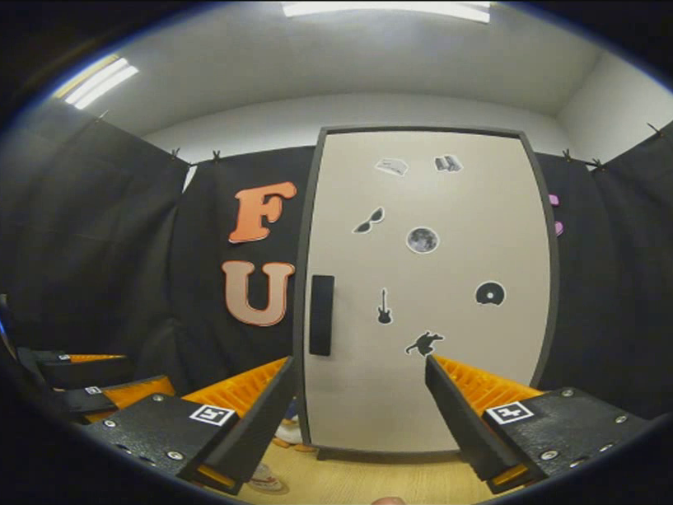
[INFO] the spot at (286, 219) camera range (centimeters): 113.0
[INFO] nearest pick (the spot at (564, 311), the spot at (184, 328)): spot at (564, 311)
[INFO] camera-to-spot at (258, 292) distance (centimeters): 108.7
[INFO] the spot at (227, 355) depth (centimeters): 108.2
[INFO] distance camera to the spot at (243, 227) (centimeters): 117.0
